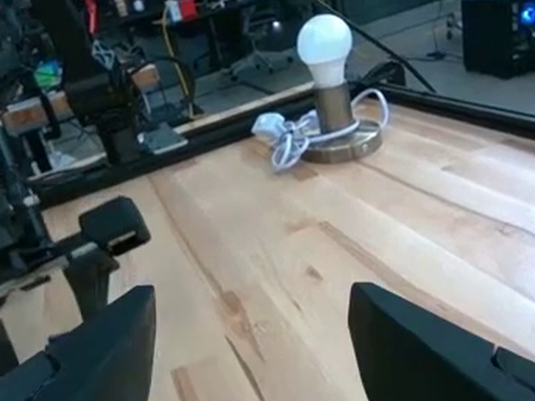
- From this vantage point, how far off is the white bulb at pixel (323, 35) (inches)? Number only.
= 22.6
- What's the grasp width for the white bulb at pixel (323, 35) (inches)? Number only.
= 2.3
